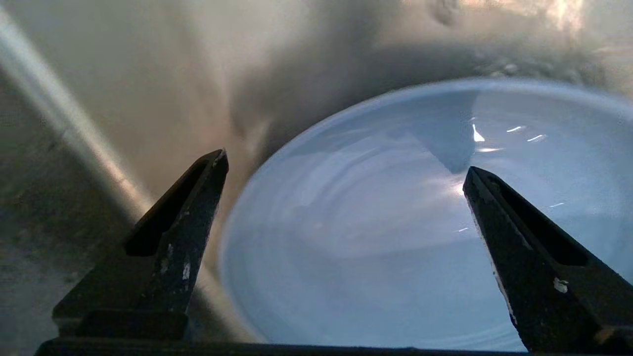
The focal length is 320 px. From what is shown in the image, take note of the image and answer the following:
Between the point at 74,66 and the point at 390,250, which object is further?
the point at 390,250

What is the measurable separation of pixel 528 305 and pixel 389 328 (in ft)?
0.384

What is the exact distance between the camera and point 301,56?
0.112 m

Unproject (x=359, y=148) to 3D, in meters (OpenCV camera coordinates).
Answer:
(0.016, -0.013, 0.128)

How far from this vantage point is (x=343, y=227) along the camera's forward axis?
15.2 cm

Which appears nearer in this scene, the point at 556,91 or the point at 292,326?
the point at 556,91

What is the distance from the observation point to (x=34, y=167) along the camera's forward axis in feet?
0.396

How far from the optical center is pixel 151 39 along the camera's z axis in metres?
0.111

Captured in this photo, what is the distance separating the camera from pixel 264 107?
0.123 meters

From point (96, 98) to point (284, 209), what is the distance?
8.7cm

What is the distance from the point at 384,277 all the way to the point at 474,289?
0.048 meters

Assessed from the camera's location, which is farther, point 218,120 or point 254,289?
point 254,289

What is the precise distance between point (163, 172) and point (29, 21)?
0.068 metres

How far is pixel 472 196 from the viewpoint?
119 millimetres

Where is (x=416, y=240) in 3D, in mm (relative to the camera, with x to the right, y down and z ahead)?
(47, 28, 154)

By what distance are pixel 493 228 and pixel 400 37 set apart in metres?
0.070

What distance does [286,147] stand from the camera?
123 mm

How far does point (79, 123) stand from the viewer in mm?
128

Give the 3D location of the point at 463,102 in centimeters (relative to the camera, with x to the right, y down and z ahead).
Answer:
(5.2, -2.9, 11.5)

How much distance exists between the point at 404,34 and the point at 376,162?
49 mm

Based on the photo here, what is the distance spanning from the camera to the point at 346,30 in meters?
0.107
